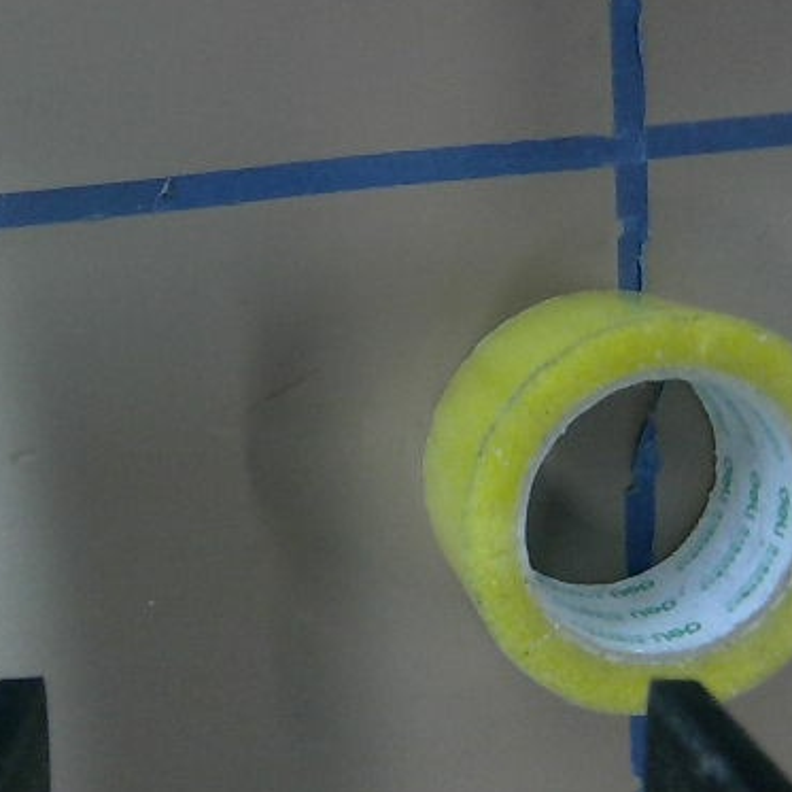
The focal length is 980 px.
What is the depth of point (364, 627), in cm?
31.5
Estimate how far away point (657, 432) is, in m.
0.311
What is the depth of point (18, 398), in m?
0.296
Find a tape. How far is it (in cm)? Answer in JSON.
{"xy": [746, 591], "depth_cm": 28.1}
